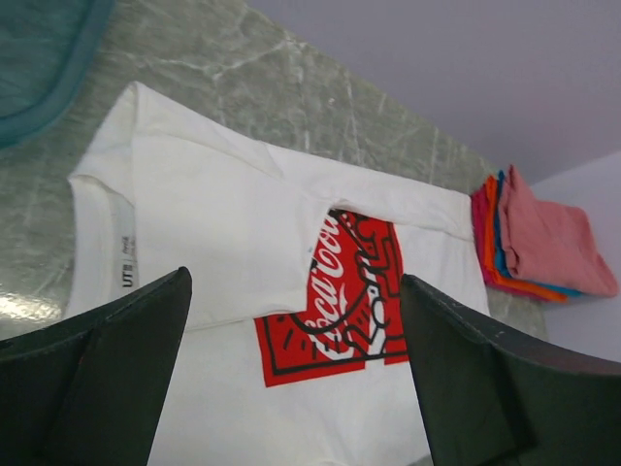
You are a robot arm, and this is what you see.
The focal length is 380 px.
I'd like the distance from the camera to point (599, 164). Answer in inches. A rough figure will do. Digits only.
33
How far away does point (522, 354) sit from the point where this was shot in inches? A rough figure will do. Digits only.
3
Tell me how far into the scene point (572, 164) sits, measured from the camera. Answer in inches. A rough figure will do. Digits only.
34
Is point (362, 76) nearer the camera than point (544, 439), or is it the reverse?
point (544, 439)
